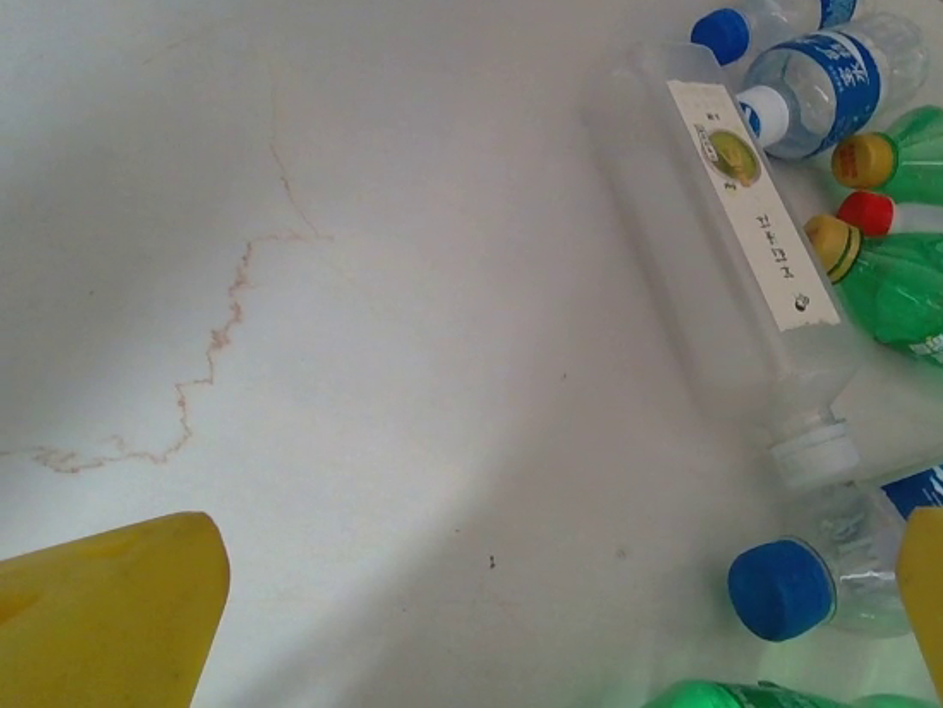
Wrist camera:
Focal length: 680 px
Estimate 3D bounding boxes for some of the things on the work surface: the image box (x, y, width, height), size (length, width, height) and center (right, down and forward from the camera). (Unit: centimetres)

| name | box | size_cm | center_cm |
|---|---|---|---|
| clear bottle blue cap | [727, 540, 108, 101] | [2.9, 2.4, 4.2] | [10.2, 8.5, 23.8] |
| frosted plastic bottle | [583, 43, 279, 444] | [20.1, 4.8, 5.8] | [10.6, -4.3, 28.5] |
| clear bottle white cap | [770, 422, 91, 68] | [2.2, 1.9, 4.2] | [13.0, 4.5, 26.3] |

